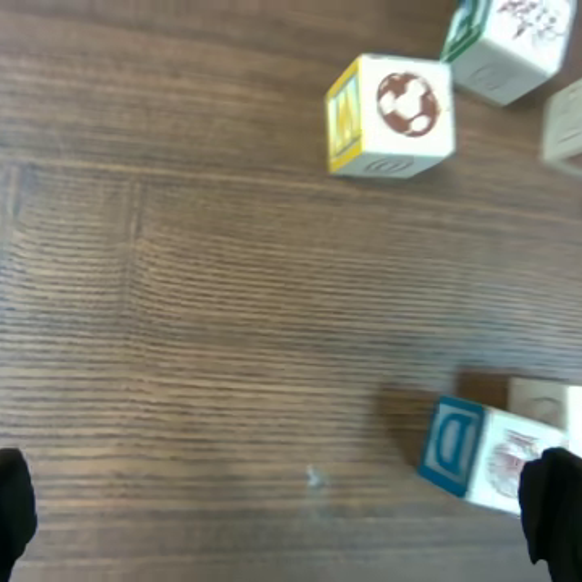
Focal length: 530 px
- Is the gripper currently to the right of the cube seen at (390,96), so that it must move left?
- no
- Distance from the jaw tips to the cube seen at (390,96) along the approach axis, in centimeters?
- Around 9.7 centimeters forward.
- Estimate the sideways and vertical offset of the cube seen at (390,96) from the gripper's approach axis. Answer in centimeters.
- The gripper should go 3.2 centimeters right and 5.6 centimeters up.
